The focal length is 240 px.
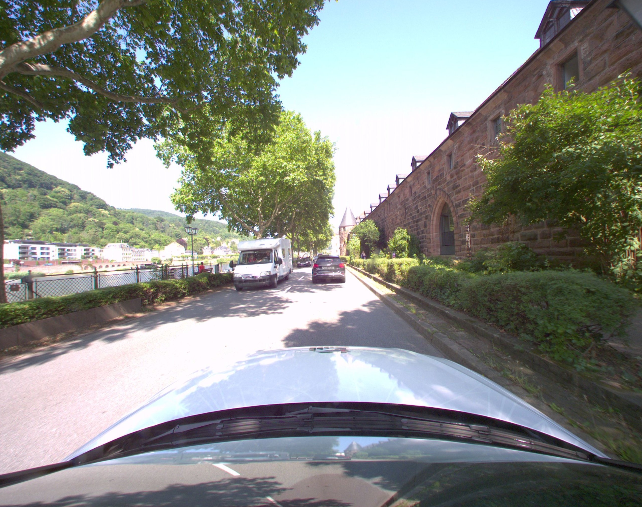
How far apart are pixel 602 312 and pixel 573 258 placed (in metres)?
8.98

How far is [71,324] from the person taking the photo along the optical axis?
5.77m

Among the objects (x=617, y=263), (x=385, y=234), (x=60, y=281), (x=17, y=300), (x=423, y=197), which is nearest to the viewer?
(x=17, y=300)

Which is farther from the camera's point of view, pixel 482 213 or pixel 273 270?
pixel 273 270

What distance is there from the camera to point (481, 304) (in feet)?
12.6

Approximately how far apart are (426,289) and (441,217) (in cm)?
1613

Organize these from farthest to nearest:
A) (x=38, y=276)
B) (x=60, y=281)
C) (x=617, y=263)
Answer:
(x=60, y=281)
(x=38, y=276)
(x=617, y=263)

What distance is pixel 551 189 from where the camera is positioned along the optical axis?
5534mm

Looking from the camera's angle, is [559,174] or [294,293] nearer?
[559,174]

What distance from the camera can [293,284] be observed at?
1287cm

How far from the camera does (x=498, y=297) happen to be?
11.0ft

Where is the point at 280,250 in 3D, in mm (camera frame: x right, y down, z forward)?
(-2248, -158, 13657)

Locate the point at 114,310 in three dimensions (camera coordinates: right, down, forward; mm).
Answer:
(-5757, 1571, 6929)

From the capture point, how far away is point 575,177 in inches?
203

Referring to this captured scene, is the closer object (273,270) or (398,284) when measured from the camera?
(398,284)

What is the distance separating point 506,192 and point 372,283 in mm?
6149

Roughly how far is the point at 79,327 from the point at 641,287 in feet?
43.8

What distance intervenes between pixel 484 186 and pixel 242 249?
1072 cm

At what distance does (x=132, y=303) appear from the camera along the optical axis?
7.48 m

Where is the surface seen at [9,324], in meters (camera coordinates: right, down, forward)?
(-5.86, 1.33, 4.70)

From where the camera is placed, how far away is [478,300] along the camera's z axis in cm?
392

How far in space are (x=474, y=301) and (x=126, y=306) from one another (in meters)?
8.96

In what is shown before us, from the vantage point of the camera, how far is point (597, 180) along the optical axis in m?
4.86
